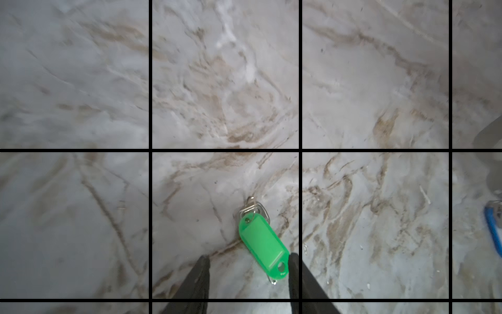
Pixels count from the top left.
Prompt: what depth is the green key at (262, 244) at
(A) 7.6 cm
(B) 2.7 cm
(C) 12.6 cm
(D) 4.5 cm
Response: (C) 12.6 cm

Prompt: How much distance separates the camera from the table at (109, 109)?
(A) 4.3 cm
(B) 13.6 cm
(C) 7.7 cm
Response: (B) 13.6 cm

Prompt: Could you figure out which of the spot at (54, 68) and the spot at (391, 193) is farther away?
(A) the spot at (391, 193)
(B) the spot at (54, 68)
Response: (A) the spot at (391, 193)

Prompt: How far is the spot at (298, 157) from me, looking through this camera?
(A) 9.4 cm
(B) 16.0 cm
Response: (B) 16.0 cm

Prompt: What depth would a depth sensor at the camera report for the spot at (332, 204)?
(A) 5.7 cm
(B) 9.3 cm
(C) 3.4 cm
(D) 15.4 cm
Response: (D) 15.4 cm

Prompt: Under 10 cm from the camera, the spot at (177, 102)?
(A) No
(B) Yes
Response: (A) No

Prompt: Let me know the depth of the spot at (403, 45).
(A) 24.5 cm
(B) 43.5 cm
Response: (A) 24.5 cm

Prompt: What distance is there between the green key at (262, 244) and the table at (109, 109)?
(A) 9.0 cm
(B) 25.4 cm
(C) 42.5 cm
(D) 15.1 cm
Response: (D) 15.1 cm

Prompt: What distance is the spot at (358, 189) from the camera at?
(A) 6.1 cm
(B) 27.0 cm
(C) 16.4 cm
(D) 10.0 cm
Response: (C) 16.4 cm

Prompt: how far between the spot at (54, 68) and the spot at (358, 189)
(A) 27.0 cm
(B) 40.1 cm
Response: (A) 27.0 cm

